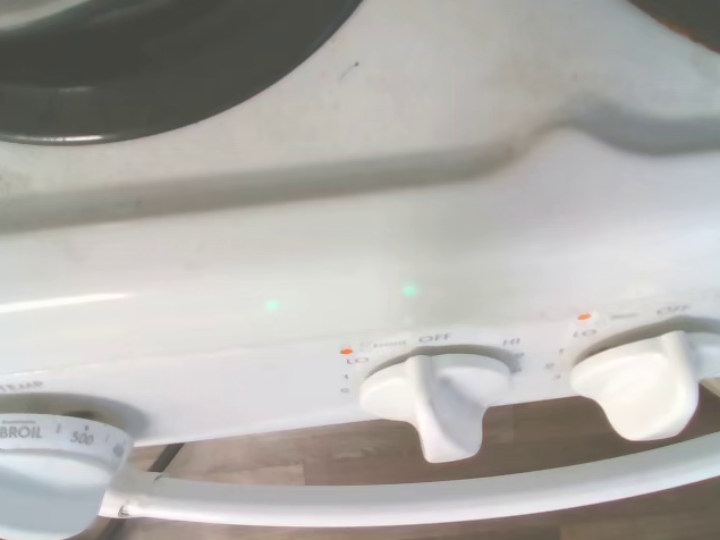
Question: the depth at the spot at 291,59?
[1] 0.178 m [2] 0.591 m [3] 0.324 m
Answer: 1

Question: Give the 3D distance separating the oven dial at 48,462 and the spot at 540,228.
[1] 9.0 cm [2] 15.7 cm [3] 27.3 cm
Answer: 2

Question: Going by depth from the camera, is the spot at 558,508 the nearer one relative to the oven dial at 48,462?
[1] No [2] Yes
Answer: 1

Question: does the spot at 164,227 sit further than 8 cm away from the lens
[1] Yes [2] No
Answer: 1

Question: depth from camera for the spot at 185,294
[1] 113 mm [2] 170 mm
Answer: 2

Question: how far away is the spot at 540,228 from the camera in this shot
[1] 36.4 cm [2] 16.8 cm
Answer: 2

